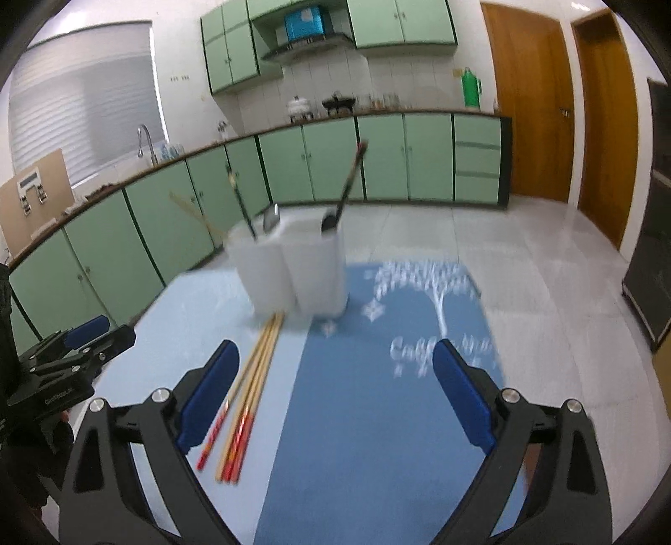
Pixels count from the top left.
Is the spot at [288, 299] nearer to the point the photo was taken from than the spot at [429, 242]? Yes.
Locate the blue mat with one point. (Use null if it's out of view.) [357, 440]
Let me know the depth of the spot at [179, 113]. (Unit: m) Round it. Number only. 1.7
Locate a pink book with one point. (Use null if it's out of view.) null
